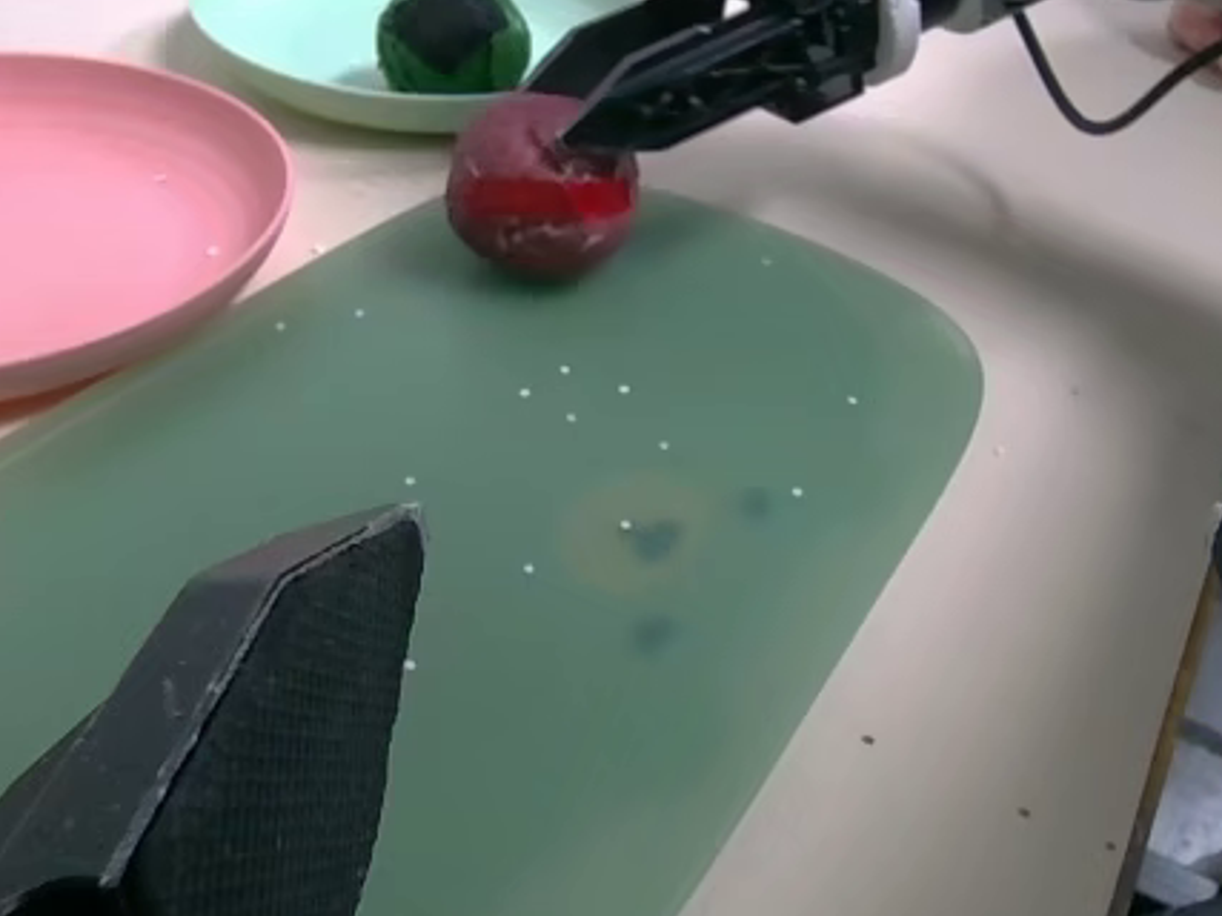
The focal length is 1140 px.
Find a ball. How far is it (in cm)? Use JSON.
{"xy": [539, 193], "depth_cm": 33.1}
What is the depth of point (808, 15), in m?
0.335
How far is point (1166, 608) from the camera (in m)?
0.294
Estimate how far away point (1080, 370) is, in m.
0.369
